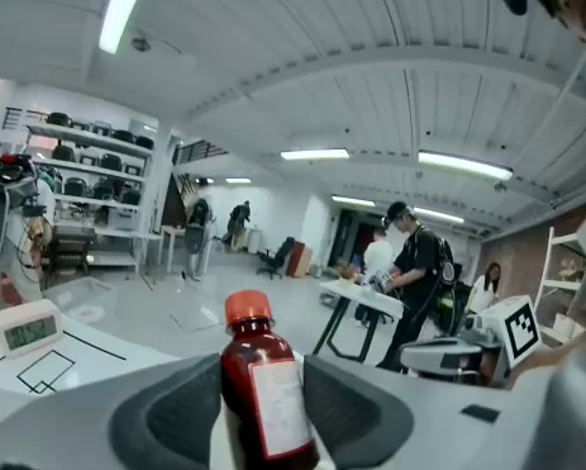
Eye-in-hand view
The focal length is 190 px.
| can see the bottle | yep |
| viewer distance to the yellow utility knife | no yellow utility knife in view |
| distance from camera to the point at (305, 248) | 4.79 meters |
